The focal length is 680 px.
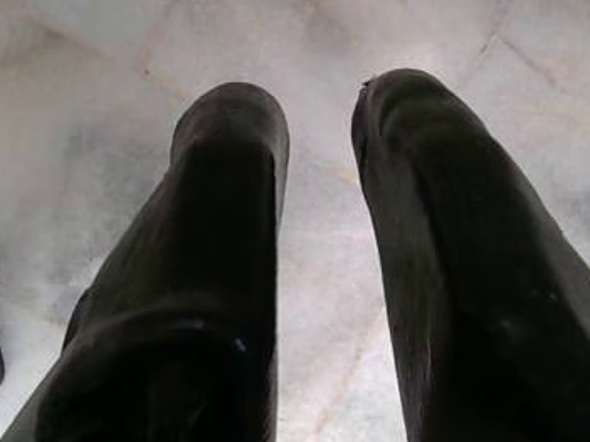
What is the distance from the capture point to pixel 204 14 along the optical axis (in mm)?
634

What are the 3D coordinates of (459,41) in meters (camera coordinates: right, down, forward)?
(0.163, -0.178, 0.656)

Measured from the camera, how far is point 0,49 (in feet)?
2.055

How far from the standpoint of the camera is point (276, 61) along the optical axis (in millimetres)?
647

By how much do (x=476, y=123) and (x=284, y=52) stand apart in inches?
22.37

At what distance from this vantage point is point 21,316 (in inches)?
26.34

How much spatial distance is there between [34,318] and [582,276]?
648 mm

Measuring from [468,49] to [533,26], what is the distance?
0.071m

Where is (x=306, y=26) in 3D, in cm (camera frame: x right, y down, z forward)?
(1.1, -18.9, 64.4)

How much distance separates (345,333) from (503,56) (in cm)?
32.0

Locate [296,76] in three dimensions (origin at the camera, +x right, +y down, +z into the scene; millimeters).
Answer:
(1, -141, 651)

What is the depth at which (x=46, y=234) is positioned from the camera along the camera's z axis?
657 millimetres

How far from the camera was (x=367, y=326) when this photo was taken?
0.692m

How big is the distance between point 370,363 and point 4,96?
0.444m

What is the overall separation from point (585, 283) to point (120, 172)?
593 millimetres

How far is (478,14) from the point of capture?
0.653 metres

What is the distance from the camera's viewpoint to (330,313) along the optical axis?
2.257 feet

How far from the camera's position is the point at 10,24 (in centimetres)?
62.3
